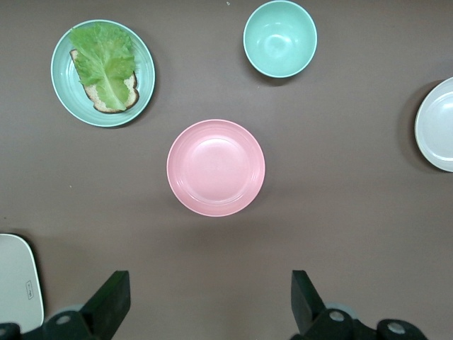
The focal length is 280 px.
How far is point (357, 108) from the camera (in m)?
0.565
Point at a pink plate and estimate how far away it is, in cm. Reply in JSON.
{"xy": [216, 168], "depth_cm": 57.6}
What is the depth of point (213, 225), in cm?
59.4
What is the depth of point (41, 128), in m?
0.561
